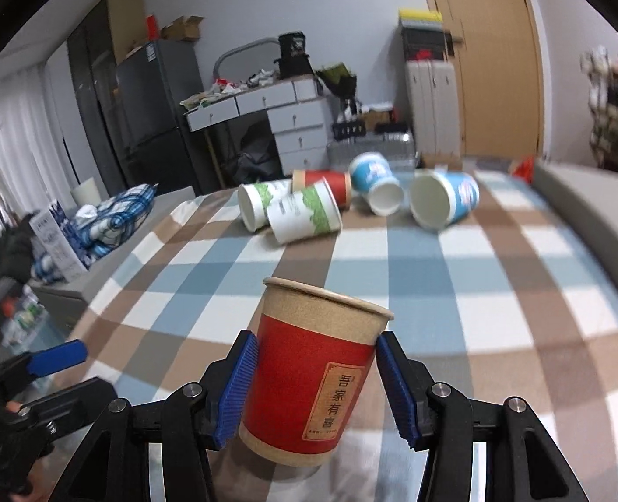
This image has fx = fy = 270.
Of the red cup at (x=310, y=379) and point (x=510, y=259), which sits deeper in the scene?
point (x=510, y=259)

what is distance of point (x=235, y=172) to the camera
In inches, please.
74

how about point (x=385, y=137), is it farther than 21 in from the camera
True or false?
true

Find the depth of point (x=286, y=347). In inches, please.
4

